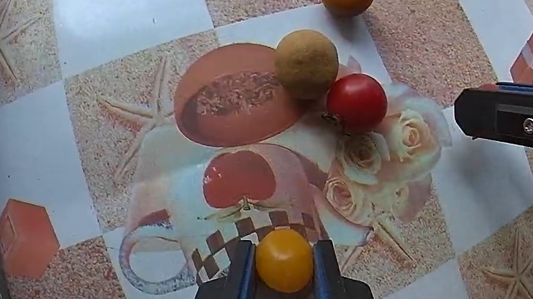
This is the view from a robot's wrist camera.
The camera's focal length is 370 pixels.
If the robot must leave behind whichever item appears nearer the top of the photo, which of the red cherry tomato near (355, 98) or the yellow fruit near (282, 256) does it take?
Answer:
The yellow fruit.
If the robot kept only the left half of the image, would the red cherry tomato near (355, 98) still be visible?
Answer:
No.
